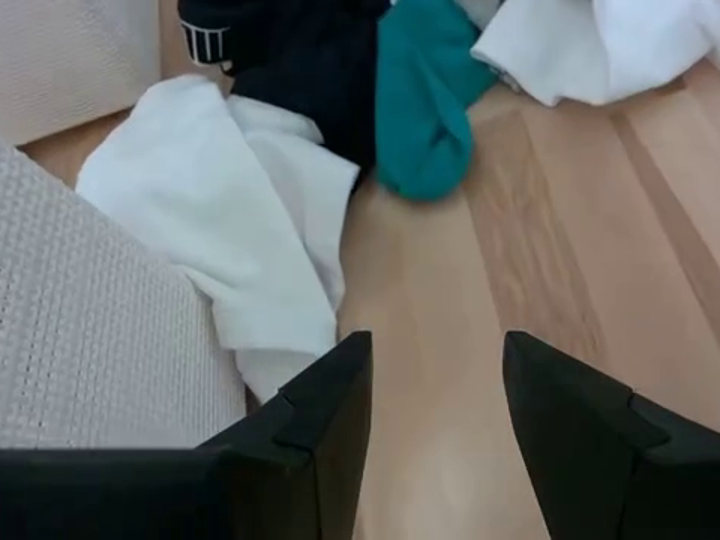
Question: Tell me the sideways distance I'd have to cover to line up with the white garment @ 591,51. Answer in mm. Roughly is fine. Format: JSON Use signs: + is right.
Answer: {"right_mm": 99}

Question: Up or down in the image to point at the white garment @ 591,51? Format: JSON
Answer: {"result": "up"}

Question: Determine if the end effector, advanced 400 mm along its pointing direction, would still be short of the white garment @ 591,51. Format: JSON
Answer: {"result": false}

